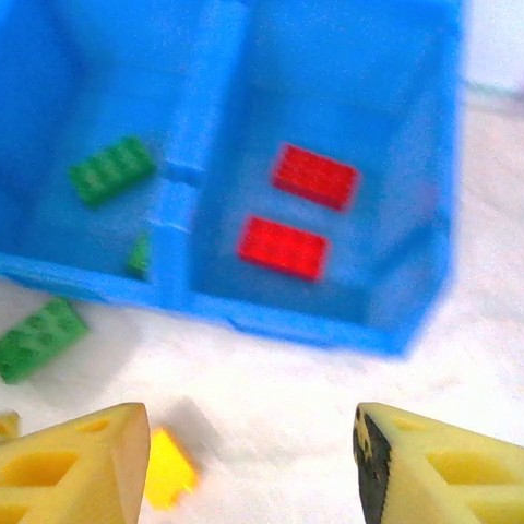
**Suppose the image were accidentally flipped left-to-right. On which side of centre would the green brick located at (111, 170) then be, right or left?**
right

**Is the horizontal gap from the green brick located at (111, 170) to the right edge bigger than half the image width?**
yes

